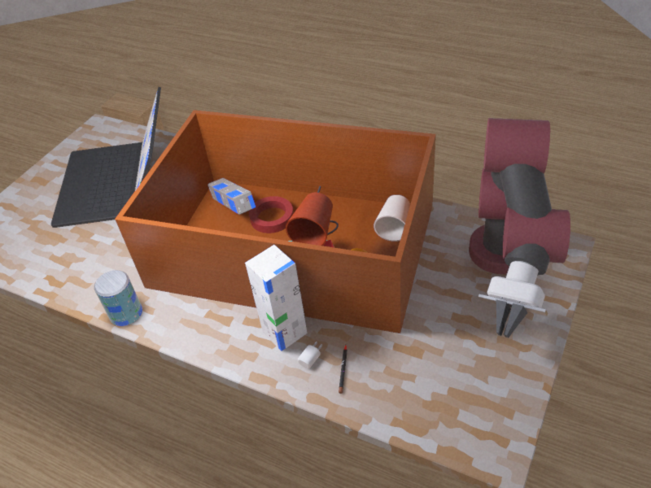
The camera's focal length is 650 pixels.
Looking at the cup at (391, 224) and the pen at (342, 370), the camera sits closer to the pen.
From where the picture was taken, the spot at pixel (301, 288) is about 1.34 m away.
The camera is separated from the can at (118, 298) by 1.36 m.
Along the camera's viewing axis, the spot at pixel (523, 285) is 1.22 m out.
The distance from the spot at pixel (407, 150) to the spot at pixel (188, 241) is 0.54 m.
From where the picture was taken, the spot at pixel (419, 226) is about 1.41 m away.
